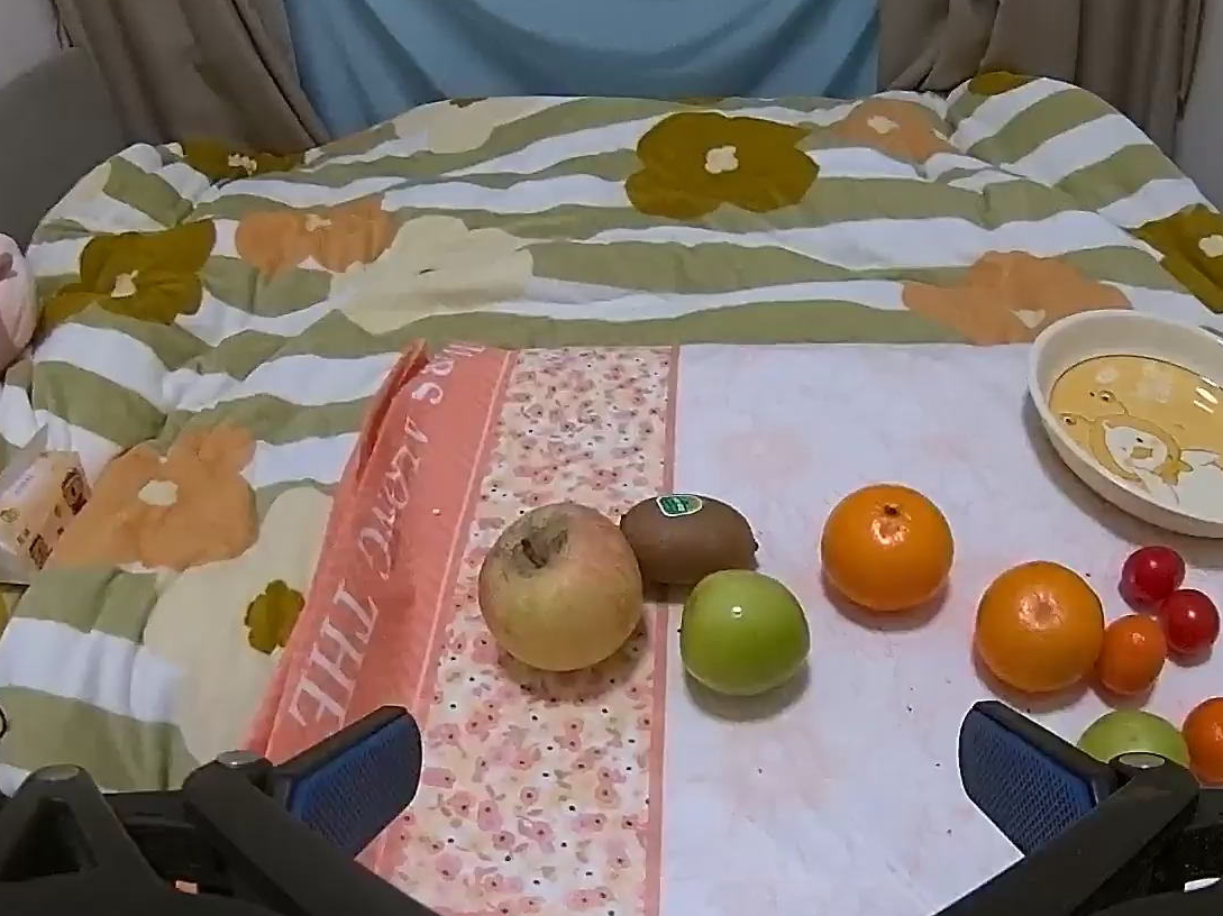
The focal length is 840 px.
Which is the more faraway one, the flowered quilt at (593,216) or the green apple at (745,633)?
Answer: flowered quilt
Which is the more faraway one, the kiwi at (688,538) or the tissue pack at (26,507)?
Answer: tissue pack
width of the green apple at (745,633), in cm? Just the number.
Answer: 5.4
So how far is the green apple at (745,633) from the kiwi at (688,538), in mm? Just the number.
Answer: 64
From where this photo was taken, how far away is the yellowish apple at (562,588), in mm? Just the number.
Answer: 338
